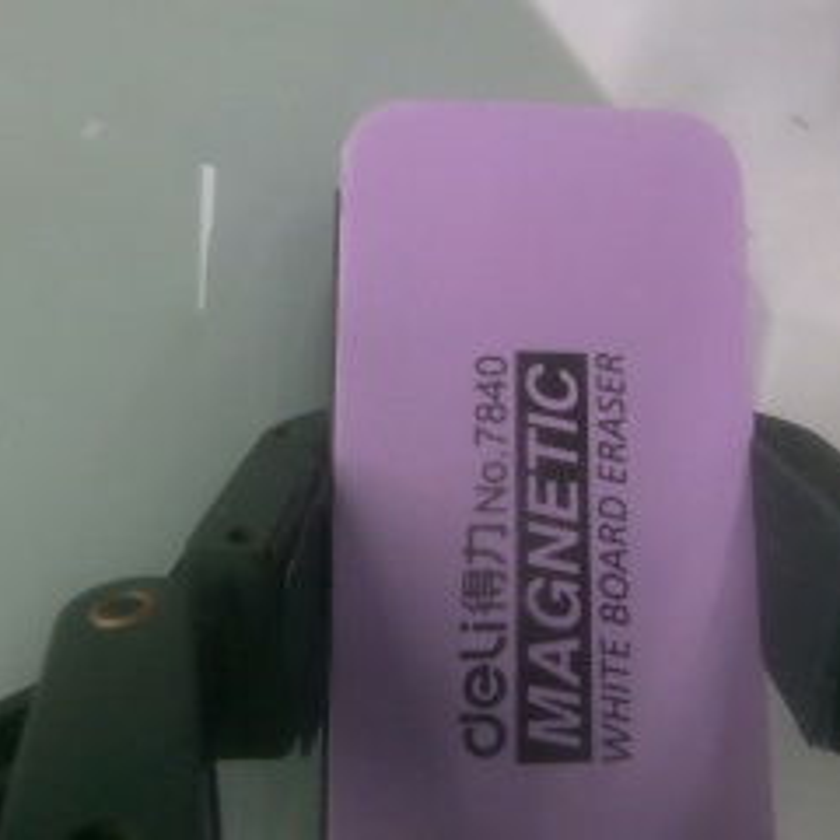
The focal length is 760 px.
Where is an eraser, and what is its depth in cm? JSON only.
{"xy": [540, 474], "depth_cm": 7.7}
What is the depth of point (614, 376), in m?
0.079
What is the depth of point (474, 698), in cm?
7.3
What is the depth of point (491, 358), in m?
0.078
